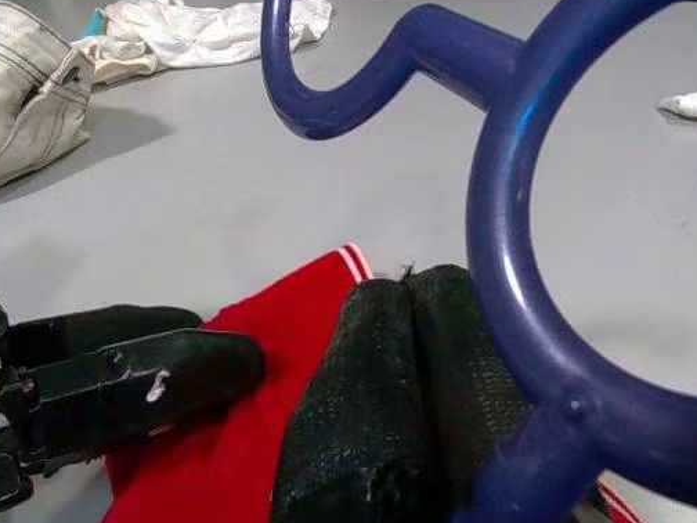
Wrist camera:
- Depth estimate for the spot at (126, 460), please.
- 18.7 cm.
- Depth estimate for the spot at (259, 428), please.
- 18.0 cm.
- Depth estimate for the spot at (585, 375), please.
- 5.7 cm.
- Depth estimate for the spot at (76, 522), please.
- 19.0 cm.
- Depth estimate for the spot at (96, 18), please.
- 64.8 cm.
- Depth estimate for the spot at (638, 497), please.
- 16.7 cm.
